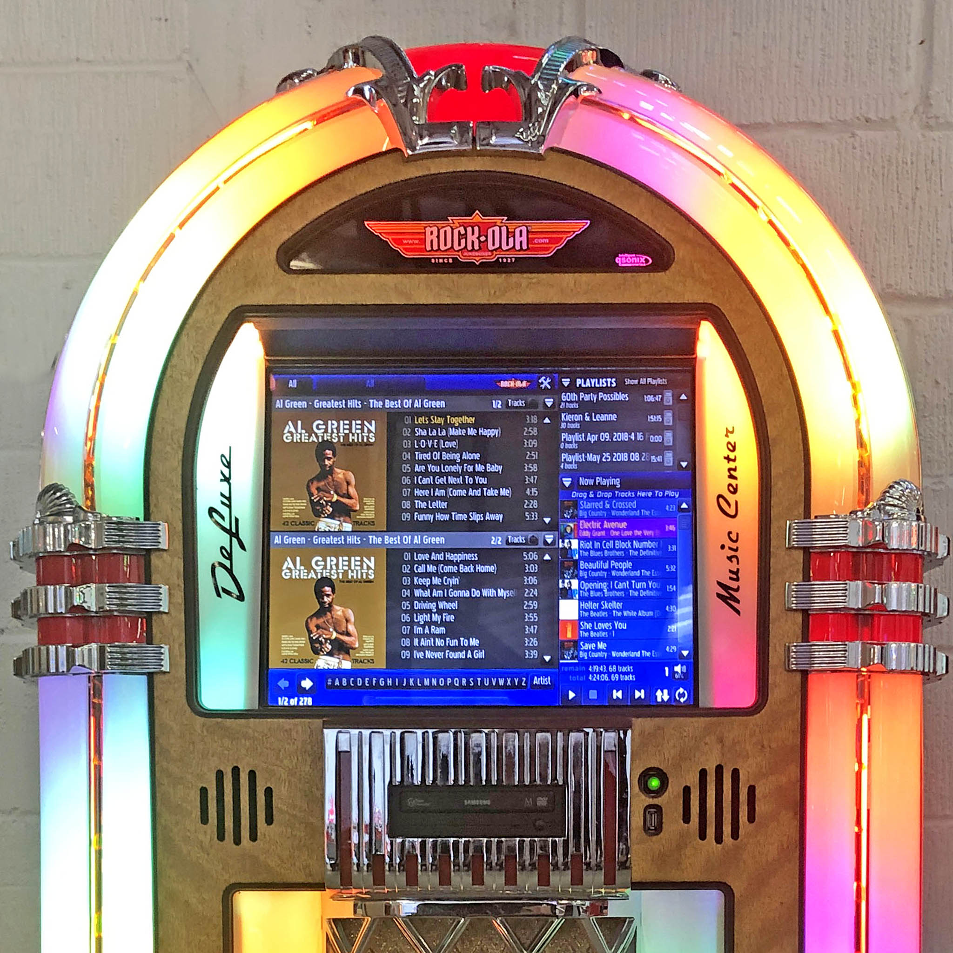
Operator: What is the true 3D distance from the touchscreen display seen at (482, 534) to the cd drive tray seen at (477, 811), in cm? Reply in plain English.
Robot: A string stretched from the touchscreen display seen at (482, 534) to the cd drive tray seen at (477, 811) would measure 23.6 cm.
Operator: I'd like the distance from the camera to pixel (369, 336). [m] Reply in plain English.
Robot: The camera sees pixel (369, 336) at a depth of 1.369 m.
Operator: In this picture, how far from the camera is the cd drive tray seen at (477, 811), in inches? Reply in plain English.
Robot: Looking through the camera, the cd drive tray seen at (477, 811) is about 51.6 in away.
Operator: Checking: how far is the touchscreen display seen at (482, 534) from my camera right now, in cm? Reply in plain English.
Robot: Along the camera's viewing axis, the touchscreen display seen at (482, 534) is 135.2 cm out.
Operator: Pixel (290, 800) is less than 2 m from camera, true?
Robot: Yes.
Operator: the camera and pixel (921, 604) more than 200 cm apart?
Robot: No.
